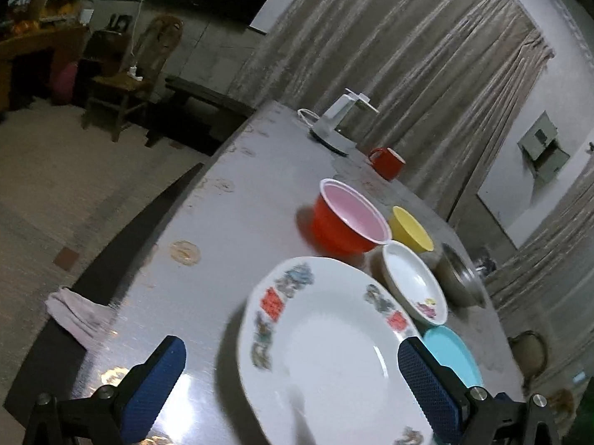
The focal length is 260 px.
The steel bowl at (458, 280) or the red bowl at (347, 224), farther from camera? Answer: The steel bowl
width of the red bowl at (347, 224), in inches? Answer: 3.5 in
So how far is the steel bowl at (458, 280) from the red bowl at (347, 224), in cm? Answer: 30.4 cm
